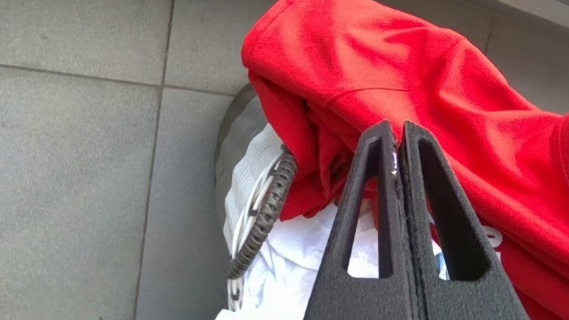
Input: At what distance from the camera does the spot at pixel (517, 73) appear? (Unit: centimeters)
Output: 99 cm from the camera.
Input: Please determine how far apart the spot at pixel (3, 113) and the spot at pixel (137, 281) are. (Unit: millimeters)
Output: About 295 mm.
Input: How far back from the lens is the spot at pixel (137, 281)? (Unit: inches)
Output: Its depth is about 30 in.
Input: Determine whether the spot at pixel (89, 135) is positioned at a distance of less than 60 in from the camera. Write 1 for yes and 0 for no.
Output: 1
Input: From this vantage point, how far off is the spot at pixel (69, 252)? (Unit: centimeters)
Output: Approximately 70 cm.
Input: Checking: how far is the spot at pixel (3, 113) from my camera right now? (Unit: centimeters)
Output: 63 cm, roughly.
